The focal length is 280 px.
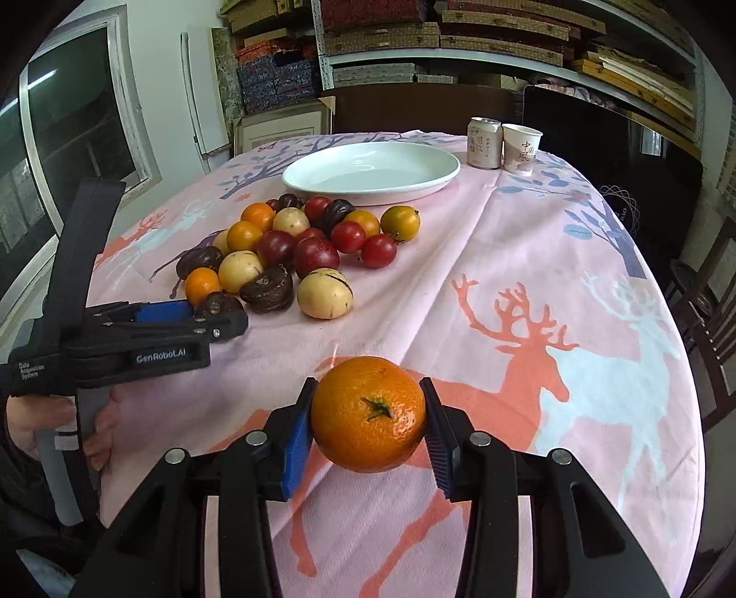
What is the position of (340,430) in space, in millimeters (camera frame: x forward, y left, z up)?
(89, 10, -39)

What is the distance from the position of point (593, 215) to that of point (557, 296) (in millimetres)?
202

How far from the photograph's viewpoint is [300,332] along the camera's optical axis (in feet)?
0.655

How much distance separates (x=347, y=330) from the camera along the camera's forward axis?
19.6 cm

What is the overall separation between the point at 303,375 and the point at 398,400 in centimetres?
9.7

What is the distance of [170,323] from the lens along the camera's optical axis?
0.430 feet

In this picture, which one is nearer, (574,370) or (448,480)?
(448,480)

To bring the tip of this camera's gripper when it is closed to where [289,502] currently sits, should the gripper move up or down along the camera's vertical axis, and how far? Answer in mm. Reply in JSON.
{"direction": "down", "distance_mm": 57}

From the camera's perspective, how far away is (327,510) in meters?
0.112

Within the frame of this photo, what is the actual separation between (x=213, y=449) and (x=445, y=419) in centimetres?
13.5

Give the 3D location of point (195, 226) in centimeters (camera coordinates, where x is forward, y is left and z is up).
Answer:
(36.5, 27.0, 13.5)

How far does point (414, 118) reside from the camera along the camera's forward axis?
103.4cm

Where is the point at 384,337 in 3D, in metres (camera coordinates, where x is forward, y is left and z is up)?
(0.188, -0.010, -0.016)

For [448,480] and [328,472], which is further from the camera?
[328,472]

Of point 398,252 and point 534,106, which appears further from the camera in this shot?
point 534,106

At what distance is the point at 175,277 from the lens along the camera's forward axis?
0.279m

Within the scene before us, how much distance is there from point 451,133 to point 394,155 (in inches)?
32.79

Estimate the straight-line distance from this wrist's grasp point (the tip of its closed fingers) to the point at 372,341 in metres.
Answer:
0.060

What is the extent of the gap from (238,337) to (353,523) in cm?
15.6

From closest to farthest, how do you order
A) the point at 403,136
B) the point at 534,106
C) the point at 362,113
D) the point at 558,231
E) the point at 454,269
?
1. the point at 454,269
2. the point at 558,231
3. the point at 403,136
4. the point at 534,106
5. the point at 362,113

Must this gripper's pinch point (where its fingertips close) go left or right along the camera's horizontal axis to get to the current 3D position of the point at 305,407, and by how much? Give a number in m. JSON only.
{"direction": "left", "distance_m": 0.024}

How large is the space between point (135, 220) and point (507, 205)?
4.958 feet

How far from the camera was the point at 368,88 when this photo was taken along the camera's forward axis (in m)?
1.004

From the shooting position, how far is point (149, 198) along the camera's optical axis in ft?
3.339

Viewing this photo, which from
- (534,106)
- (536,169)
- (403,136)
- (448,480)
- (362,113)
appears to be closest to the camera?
(448,480)

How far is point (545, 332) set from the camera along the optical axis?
0.582 feet

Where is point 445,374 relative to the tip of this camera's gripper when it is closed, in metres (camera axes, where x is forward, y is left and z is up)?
(0.036, -0.045, -0.001)
